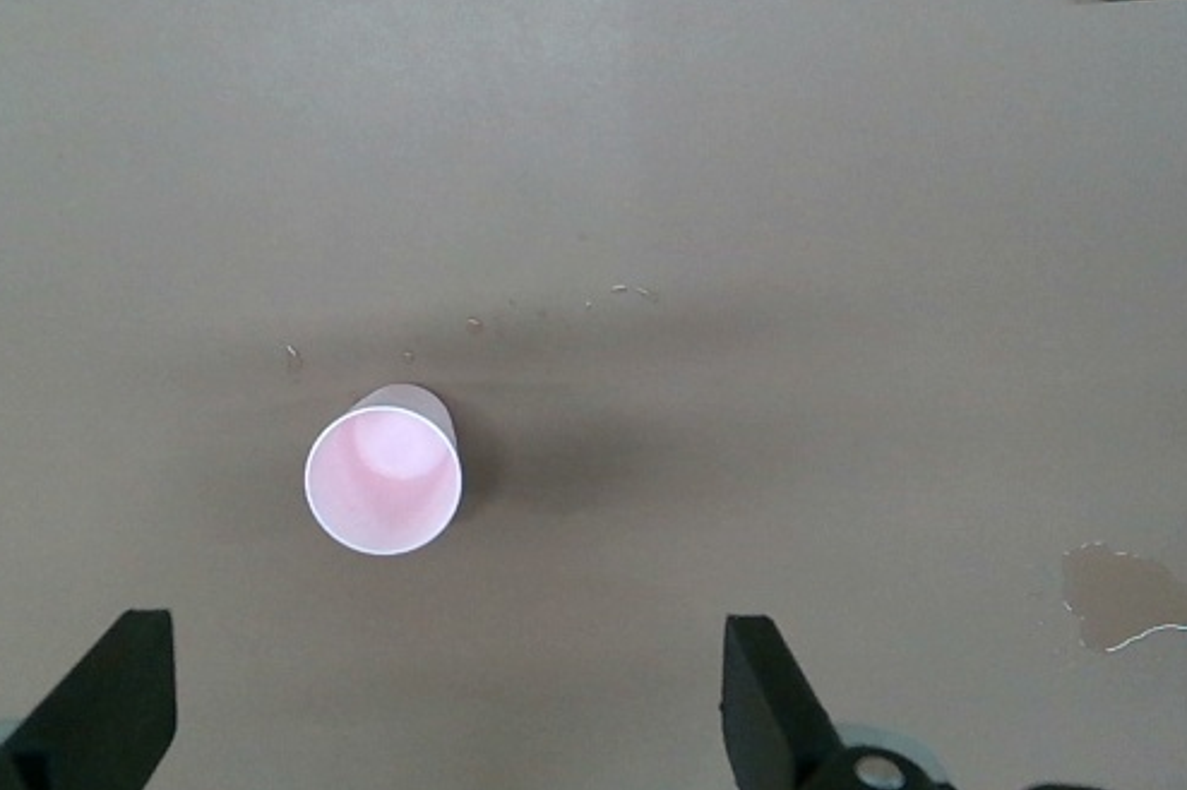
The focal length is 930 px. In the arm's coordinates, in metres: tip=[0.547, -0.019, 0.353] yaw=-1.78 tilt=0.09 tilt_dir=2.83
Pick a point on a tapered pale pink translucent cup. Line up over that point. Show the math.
Tapered pale pink translucent cup: at (383, 474)
Spot straight below the gripper: (499, 279)
Error right in the image ~ -0.068 m
Error up in the image ~ -0.109 m
Image right, in the arm's axes = (cos(yaw), sin(yaw)) = (cos(-1.78), sin(-1.78)) = (-0.208, -0.978)
Image up, in the arm's axes = (-sin(yaw), cos(yaw)) = (0.978, -0.208)
Move = error right * image right + error up * image up = -0.068 * (-0.208, -0.978) + (-0.109) * (0.978, -0.208) = (-0.092, 0.089) m
Target = tip + move = (0.547, -0.019) + (-0.092, 0.089) = (0.455, 0.070) m
Distance to move = sqrt((-0.092)**2 + 0.089**2) = 0.128 m
Already lined up (within 0.02 m)? 0.128 >= 0.02, so no
